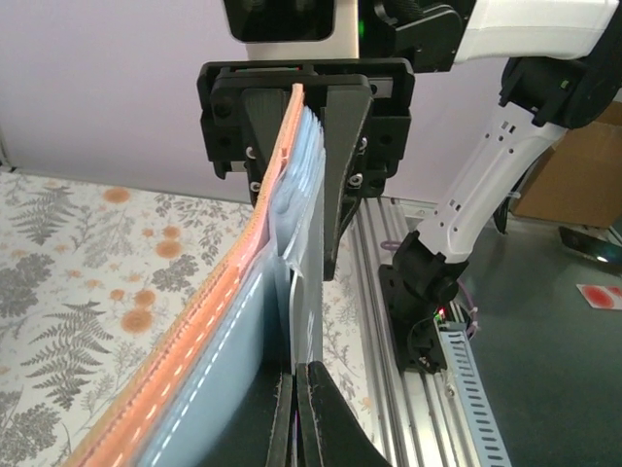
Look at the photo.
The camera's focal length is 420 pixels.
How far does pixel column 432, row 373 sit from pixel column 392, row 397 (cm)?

7.3cm.

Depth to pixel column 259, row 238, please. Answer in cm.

9.7cm.

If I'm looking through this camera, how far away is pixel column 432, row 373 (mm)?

585mm.

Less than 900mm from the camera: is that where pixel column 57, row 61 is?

Yes.

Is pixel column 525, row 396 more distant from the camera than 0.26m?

Yes.

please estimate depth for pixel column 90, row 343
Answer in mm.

523mm.

